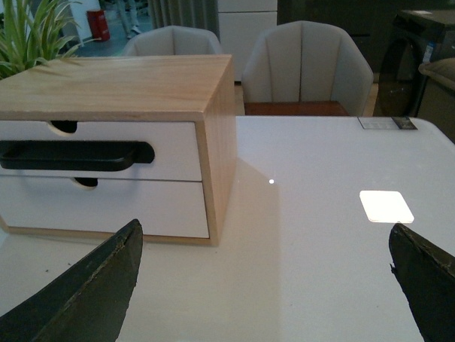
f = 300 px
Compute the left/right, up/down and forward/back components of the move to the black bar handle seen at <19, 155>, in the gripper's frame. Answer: 26.8 centimeters left, 9.5 centimeters down, 22.9 centimeters forward
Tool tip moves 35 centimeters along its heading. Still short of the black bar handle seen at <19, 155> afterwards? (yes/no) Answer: no
